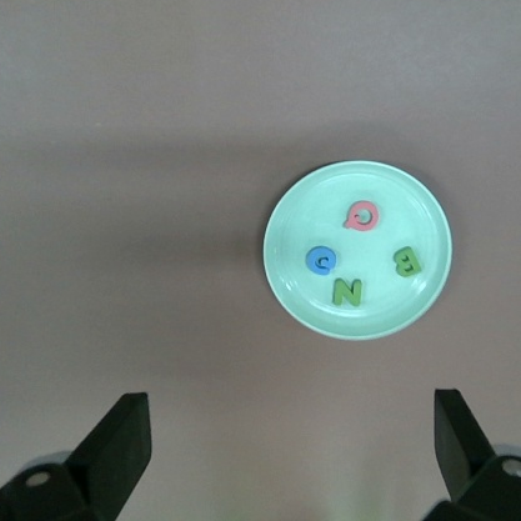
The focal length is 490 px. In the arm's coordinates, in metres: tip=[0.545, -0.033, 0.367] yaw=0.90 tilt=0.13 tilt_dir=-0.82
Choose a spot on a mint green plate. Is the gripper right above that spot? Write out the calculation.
Mint green plate: pixel (414, 203)
Going straight down, the gripper lands at: (316, 196)
Error right in the picture: about 0.103 m
Error up in the picture: about -0.009 m
Picture right, in the arm's axes = (cos(yaw), sin(yaw)) = (cos(0.90), sin(0.90)) = (0.622, 0.783)
Picture up, in the arm's axes = (-sin(yaw), cos(yaw)) = (-0.783, 0.622)
Move = error right * picture right + error up * picture up = 0.103 * (0.622, 0.783) + (-0.009) * (-0.783, 0.622) = (0.071, 0.075) m
Target = tip + move = (0.545, -0.033) + (0.071, 0.075) = (0.616, 0.042) m
Distance to move = sqrt(0.071^2 + 0.075^2) = 0.103 m
Lined up (within 0.02 m)? 0.103 >= 0.02, so no
